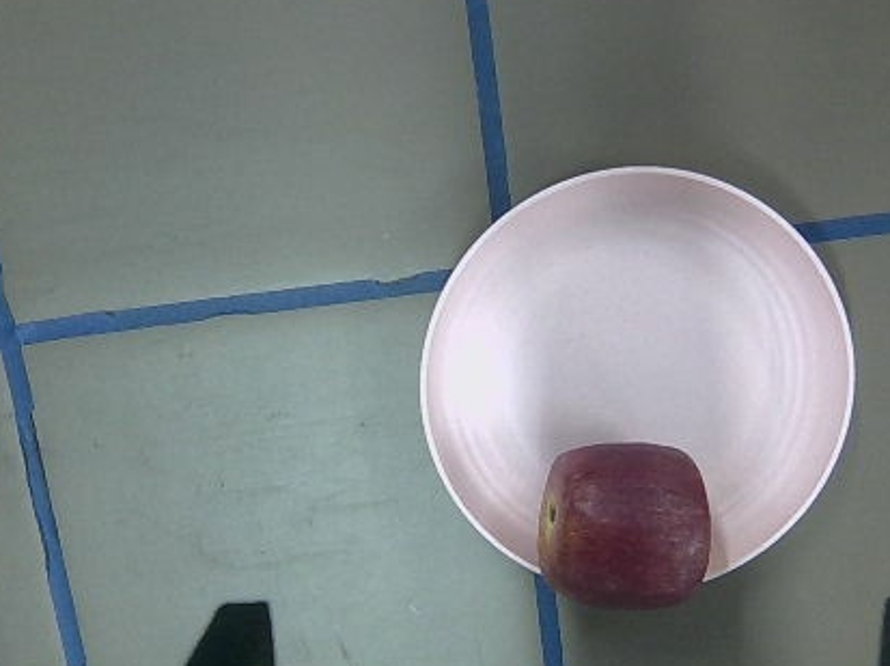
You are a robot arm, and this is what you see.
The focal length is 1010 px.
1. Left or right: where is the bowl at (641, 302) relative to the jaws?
The bowl? right.
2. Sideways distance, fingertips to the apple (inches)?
1.3 inches to the right, roughly.
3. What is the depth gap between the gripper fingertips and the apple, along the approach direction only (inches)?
About 9.8 inches, forward only.
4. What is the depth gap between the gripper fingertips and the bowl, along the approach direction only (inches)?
About 12.6 inches along the axis.
